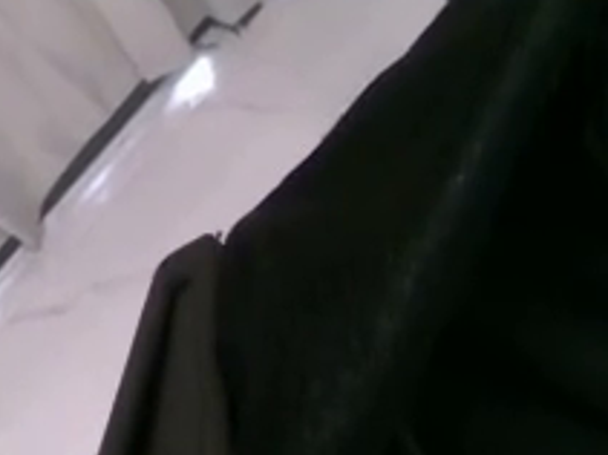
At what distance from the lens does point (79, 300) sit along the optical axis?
59.69 inches

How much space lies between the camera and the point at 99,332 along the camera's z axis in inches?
57.42

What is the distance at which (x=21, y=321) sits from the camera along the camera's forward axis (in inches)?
60.82

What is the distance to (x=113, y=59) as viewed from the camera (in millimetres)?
1652

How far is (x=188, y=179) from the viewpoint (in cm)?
156.3
